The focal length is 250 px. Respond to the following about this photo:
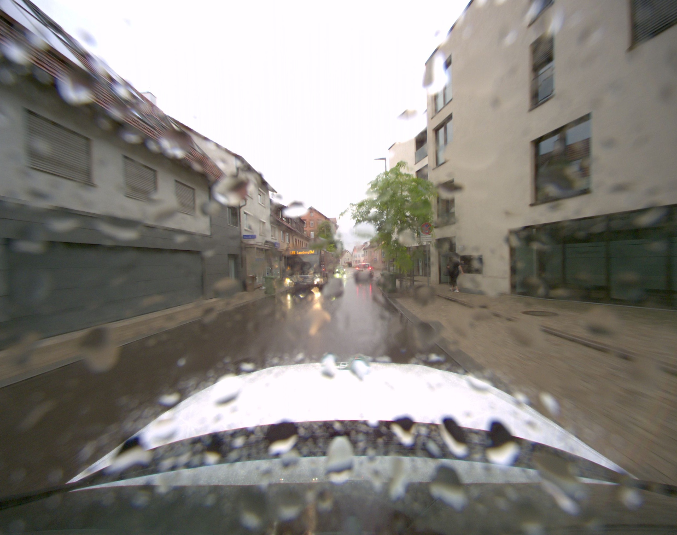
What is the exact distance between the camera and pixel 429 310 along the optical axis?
8.30 meters

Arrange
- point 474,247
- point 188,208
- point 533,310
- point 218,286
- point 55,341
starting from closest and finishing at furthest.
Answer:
point 55,341
point 533,310
point 188,208
point 474,247
point 218,286

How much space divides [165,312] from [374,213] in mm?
10355

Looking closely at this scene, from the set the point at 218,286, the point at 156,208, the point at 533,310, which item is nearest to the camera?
the point at 533,310

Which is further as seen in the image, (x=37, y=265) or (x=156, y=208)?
(x=156, y=208)

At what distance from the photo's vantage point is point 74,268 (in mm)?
6455

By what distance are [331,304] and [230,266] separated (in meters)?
8.41

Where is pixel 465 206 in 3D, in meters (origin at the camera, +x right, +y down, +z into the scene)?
(6.26, -3.01, 13.03)

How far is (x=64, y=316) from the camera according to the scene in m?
6.17

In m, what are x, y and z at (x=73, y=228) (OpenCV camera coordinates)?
(-6.72, -0.93, 6.31)

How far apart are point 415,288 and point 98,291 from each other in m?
13.4

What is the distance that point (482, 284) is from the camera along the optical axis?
1208cm

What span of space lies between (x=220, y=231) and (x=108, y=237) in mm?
6660

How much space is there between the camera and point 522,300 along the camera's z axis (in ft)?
28.8

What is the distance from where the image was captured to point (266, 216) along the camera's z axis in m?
23.0

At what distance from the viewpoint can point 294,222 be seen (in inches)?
1521

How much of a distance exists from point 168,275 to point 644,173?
15.3 metres

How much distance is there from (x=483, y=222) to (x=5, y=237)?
15007mm

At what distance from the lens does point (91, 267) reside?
6885 mm

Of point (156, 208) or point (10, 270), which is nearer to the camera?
point (10, 270)

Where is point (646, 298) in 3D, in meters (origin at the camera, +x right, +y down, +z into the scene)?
(9.76, 1.03, 8.15)

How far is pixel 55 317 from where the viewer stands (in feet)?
19.5

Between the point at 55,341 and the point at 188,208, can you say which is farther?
the point at 188,208
